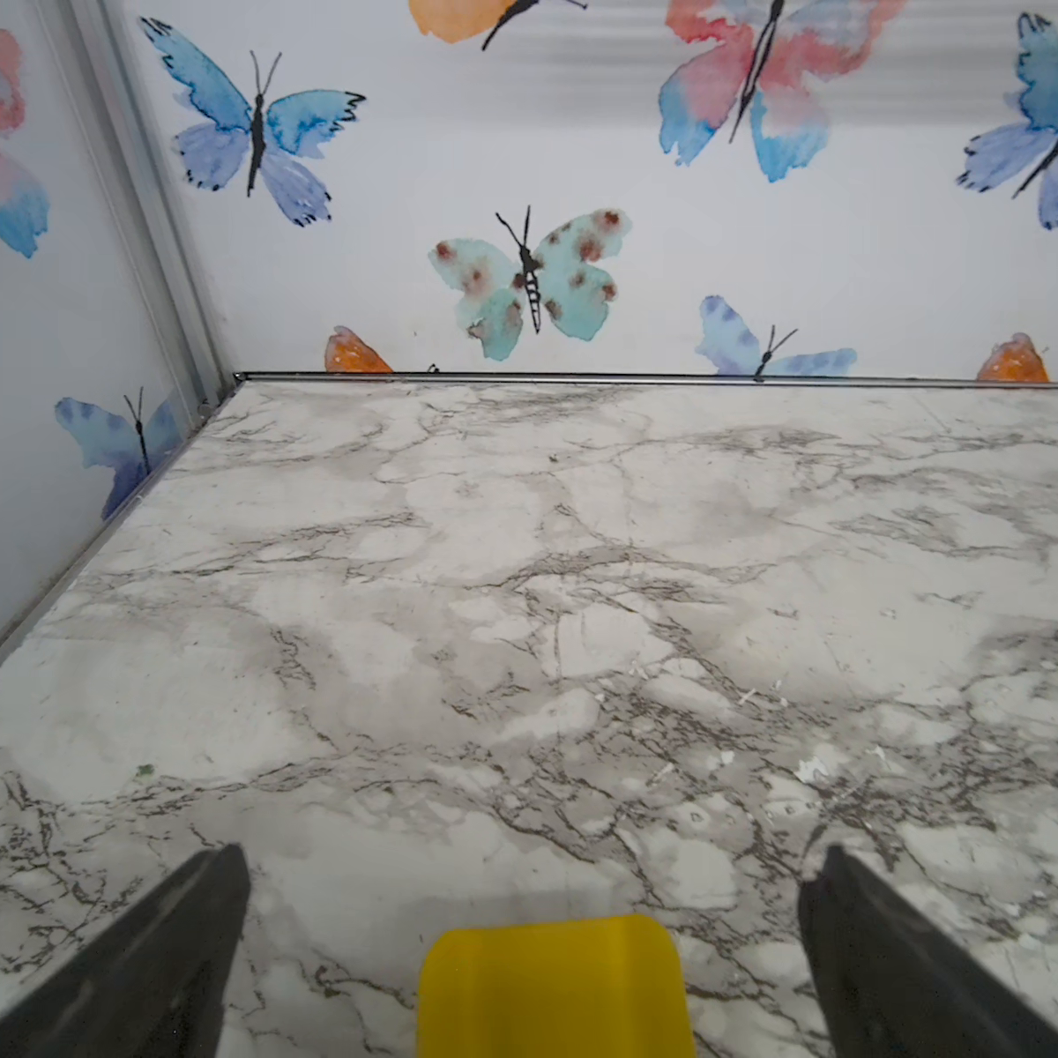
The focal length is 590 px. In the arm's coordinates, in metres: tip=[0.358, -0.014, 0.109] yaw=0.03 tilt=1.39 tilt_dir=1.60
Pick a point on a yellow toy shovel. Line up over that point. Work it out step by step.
Yellow toy shovel: at (553, 989)
Going straight down, the gripper lands at: (518, 1047)
Gap right in the image ≈ 0.009 m
Gap up in the image ≈ 0.011 m
Image right, in the arm's axes = (cos(yaw), sin(yaw)) = (cos(0.03), sin(0.03)) = (1.000, 0.030)
Image up, in the arm's axes = (-sin(yaw), cos(yaw)) = (-0.030, 1.000)
Move = gap right * image right + gap up * image up = 0.009 * (1.000, 0.030) + 0.011 * (-0.030, 1.000) = (0.009, 0.011) m
New position = tip + move = (0.358, -0.014) + (0.009, 0.011) = (0.367, -0.003) m
Distance to move = sqrt(0.009^2 + 0.011^2) = 0.014 m
Already lined up (within 0.02 m)? 0.014 < 0.02, so yes
